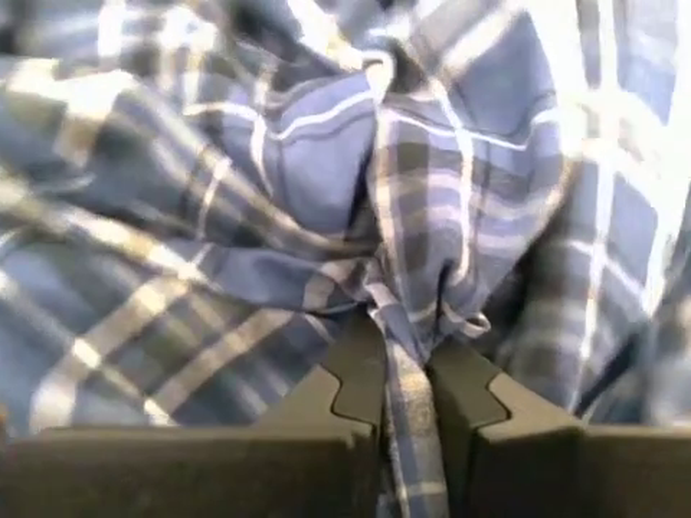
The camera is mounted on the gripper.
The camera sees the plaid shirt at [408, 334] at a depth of 8.9 cm.
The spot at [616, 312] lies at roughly 10.3 cm from the camera.
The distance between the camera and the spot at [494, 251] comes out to 9.7 cm.
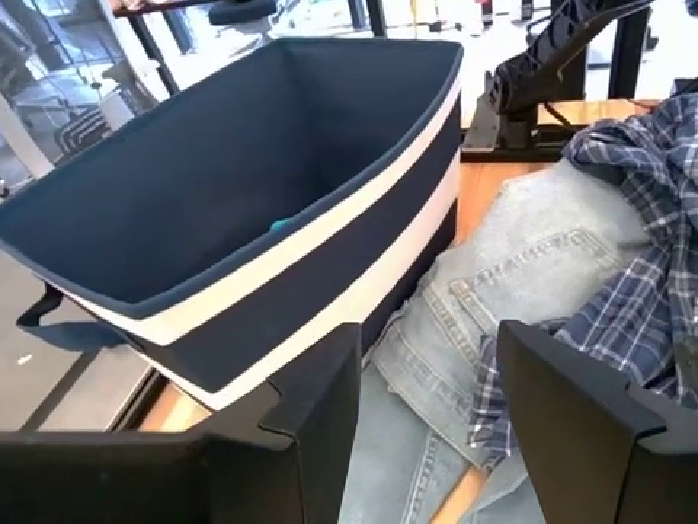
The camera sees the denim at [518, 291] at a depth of 43.4 cm.
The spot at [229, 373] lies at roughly 34.7 cm from the camera.
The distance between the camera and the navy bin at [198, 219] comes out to 56.2 cm.
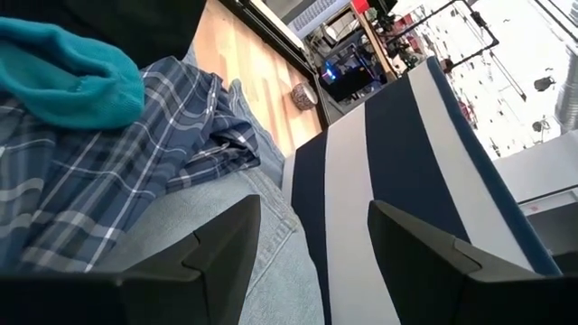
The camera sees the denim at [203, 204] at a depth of 20.4 cm.
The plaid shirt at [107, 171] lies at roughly 15.0 cm from the camera.
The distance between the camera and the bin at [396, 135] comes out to 30.4 cm.
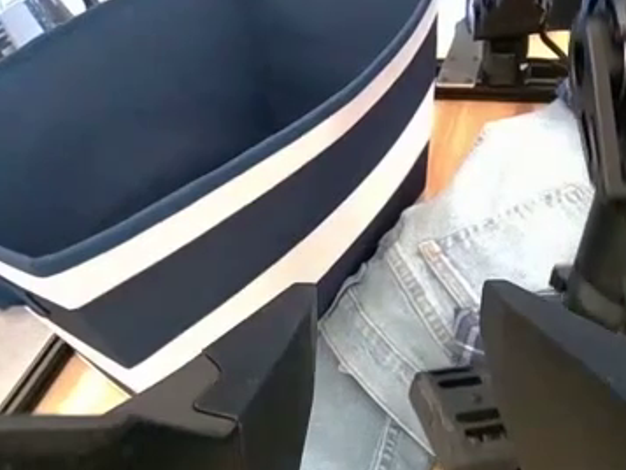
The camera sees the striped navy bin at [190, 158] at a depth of 61.3 cm.
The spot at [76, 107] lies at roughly 51.5 cm from the camera.
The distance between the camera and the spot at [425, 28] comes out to 43.2 cm.
